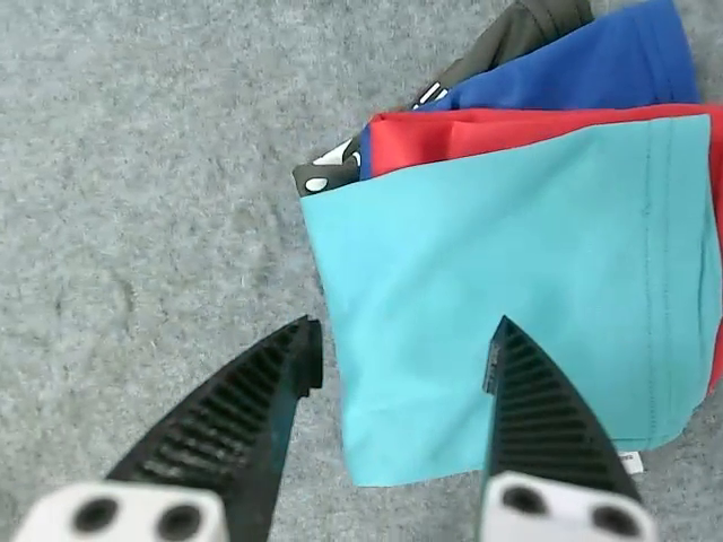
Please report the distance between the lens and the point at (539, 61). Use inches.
9.5 in

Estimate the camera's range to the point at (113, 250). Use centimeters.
30.6 cm

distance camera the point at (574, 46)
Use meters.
0.238 m

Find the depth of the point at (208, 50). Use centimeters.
29.5 cm

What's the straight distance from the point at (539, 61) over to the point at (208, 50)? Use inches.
7.1 in

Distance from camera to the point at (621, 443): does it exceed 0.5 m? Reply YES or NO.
NO

